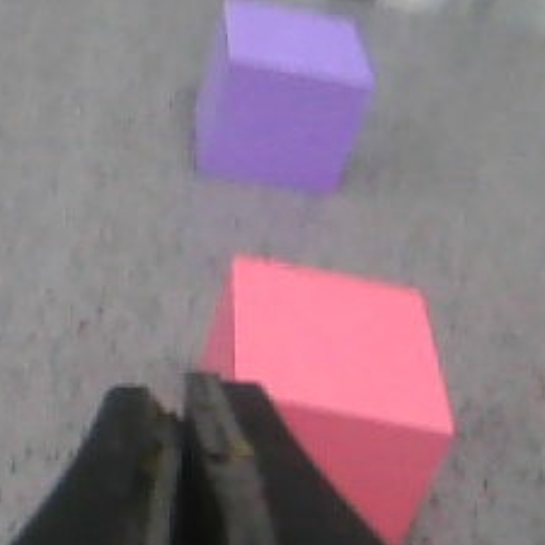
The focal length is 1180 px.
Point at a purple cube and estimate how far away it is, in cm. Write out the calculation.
Position in the image: (287, 78)
Opposite edges: (267, 182), (301, 11)
Span in pixels = √((301 − 267)² + (182 − 11)²) = 174 px
Real span ≈ 7.5 cm
Depth = focal length × real span ÷ span in pixels = 1180 × 7.5 ÷ 174 = 50.9 cm
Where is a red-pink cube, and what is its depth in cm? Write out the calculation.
Position in the image: (340, 345)
Opposite edges: (236, 257), (444, 457)
Span in pixels = √((444 − 236)² + (457 − 257)²) = 289 px
Real span ≈ 8.2 cm
Depth = focal length × real span ÷ span in pixels = 1180 × 8.2 ÷ 289 = 33.5 cm
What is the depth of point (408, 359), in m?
0.331
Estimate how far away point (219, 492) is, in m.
0.096
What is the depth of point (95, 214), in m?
0.458
